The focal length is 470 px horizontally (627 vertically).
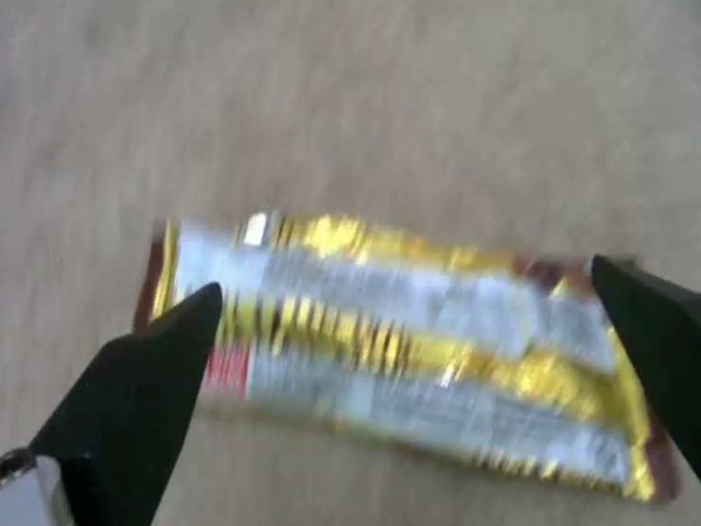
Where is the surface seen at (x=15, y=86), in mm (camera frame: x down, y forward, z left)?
(-68, 242, 172)

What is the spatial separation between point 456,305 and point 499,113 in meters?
0.09

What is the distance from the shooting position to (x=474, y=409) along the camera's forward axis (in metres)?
0.17

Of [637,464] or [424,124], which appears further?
[424,124]

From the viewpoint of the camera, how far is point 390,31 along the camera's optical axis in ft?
0.86

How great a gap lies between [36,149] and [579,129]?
269 millimetres

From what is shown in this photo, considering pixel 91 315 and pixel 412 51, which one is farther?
pixel 412 51

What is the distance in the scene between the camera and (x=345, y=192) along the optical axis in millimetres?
215

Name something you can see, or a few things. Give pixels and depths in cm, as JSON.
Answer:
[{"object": "wrapper", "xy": [411, 349], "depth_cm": 18.2}]

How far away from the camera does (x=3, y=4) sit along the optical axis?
10.65 inches

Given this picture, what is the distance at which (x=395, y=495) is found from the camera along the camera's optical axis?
0.536 feet

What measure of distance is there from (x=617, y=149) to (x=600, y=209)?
34mm

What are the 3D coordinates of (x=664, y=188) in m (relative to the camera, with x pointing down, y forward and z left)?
(-0.027, 0.219, -0.154)

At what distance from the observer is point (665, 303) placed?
0.10 meters

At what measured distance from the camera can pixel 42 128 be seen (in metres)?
0.23

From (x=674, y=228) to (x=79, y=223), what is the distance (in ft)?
0.88

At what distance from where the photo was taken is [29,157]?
0.22m

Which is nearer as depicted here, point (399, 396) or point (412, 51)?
point (399, 396)
